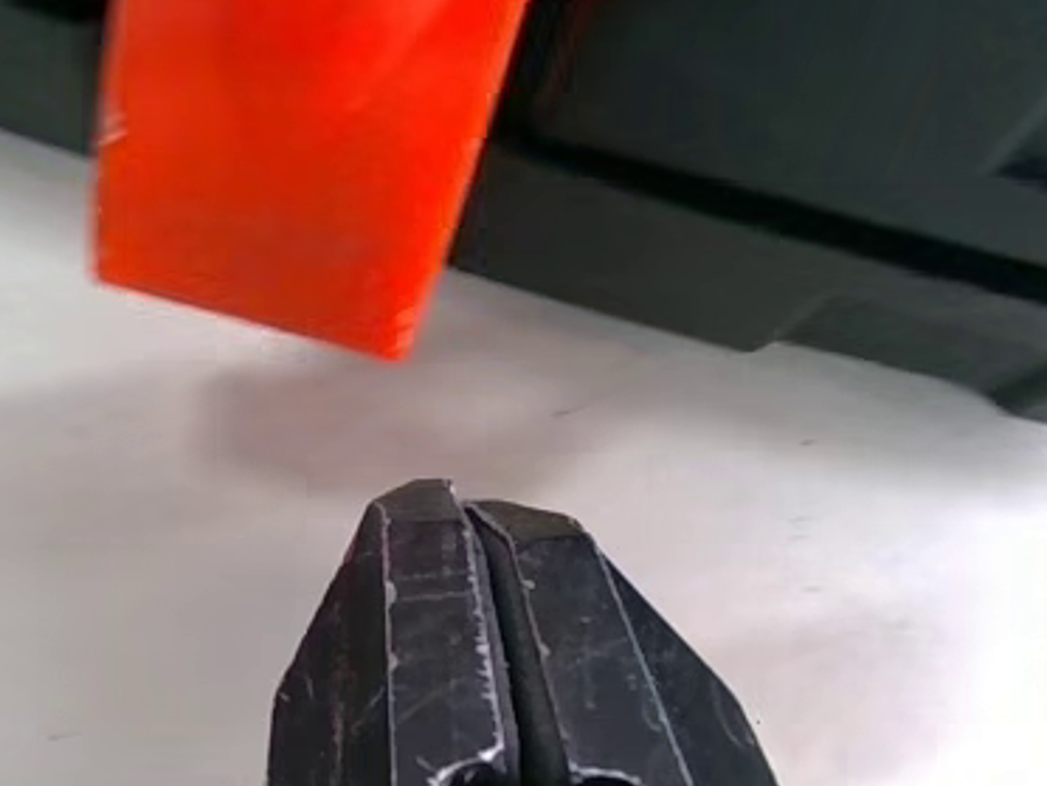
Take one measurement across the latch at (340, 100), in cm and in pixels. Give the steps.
Real size ≈ 2.8 cm
Opposite edges: (104, 37), (485, 139)
Size in pixels = sqrt((485 - 104)^2 + (139 - 37)^2) = 394 px
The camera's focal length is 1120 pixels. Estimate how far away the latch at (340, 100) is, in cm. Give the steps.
Distance from the camera = focal length * real size / size in pixels = 1120 * 2.8 / 394 = 8.0 cm
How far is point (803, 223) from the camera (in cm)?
10.4
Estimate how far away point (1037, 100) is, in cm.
8.8
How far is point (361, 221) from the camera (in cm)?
8.7
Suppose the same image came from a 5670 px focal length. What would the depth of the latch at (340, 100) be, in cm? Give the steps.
Distance from the camera = focal length * real size / size in pixels = 5670 * 2.8 / 394 = 40.3 cm
